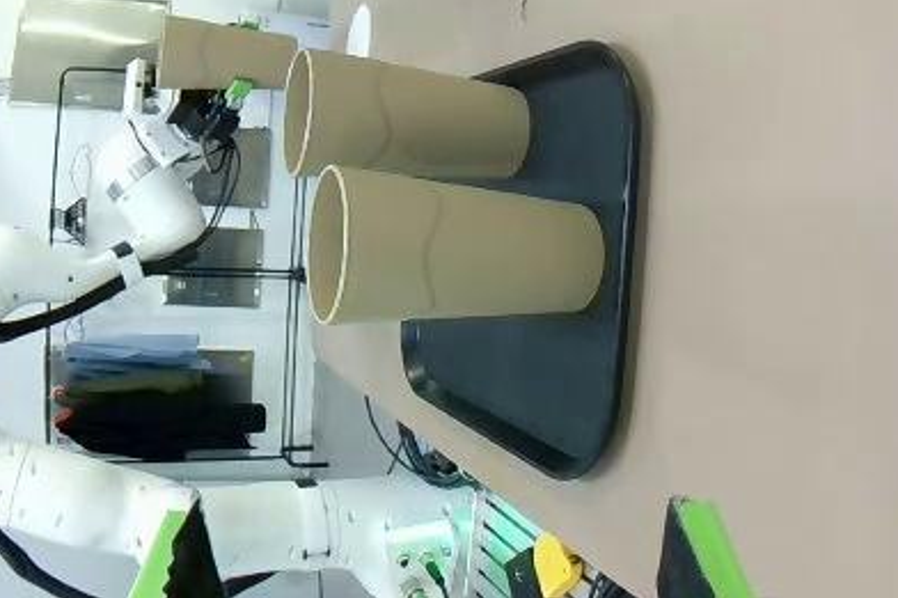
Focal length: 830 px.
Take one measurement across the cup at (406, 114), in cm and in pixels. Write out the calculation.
True span ≈ 16.4 cm
Opposite edges: (287, 112), (528, 117)
Apparent span = √((528 − 287)² + (117 − 112)²) = 241 px
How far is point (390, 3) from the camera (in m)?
0.867
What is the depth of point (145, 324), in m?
3.979
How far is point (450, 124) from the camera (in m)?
0.540
